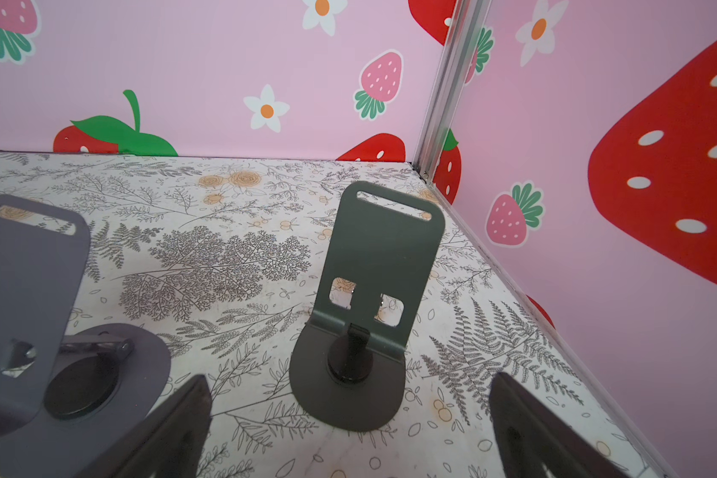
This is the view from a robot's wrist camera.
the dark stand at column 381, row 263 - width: 5.7 centimeters.
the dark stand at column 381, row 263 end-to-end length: 14.1 centimeters.
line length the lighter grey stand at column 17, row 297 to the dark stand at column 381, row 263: 16.0 centimeters.
